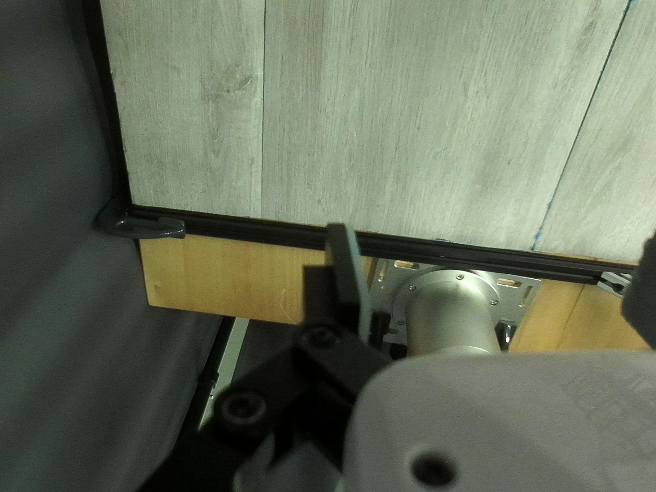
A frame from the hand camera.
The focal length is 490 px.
[request] the camera and pixel (279, 207) more than 0.4 m apart? Return JSON.
[reply] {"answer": true}
[request] Pixel (450, 207): less than 0.83 m from camera? Return JSON.
[reply] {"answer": true}
[request] In this image, which is closer: pixel (602, 110) or pixel (328, 434)? Return JSON.
[reply] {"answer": "pixel (328, 434)"}
[request] How far away from the viewer does pixel (537, 366) sit, in m? A rough figure will do. Return JSON.
[reply] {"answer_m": 0.08}
[request] Using depth, how far is pixel (484, 372) from pixel (450, 207), in m? A rough figure will do. Return JSON.
[reply] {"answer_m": 0.48}
[request] Depth estimate for pixel (378, 437), please. I need it in m. A rough figure will do. Return JSON.
[reply] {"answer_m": 0.07}
